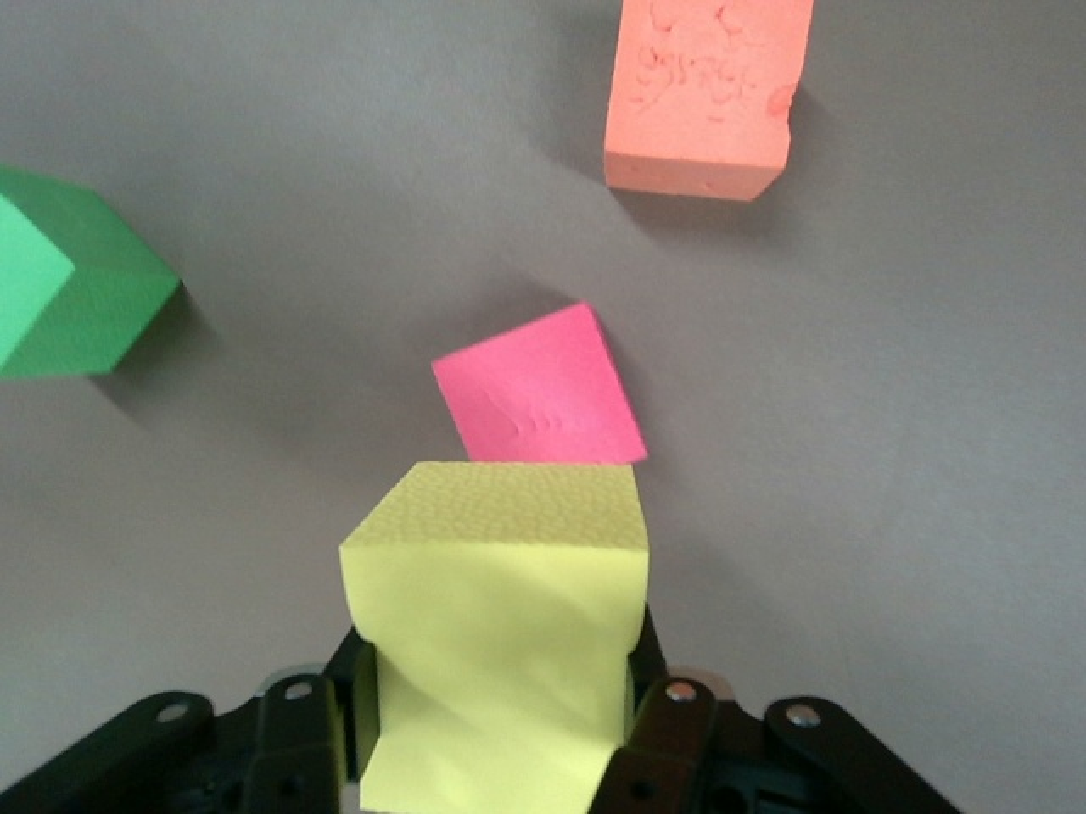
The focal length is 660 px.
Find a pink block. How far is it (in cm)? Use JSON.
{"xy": [533, 394], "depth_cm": 23.8}
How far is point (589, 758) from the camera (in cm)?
13.7
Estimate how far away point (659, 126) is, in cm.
22.2
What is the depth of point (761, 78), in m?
0.22
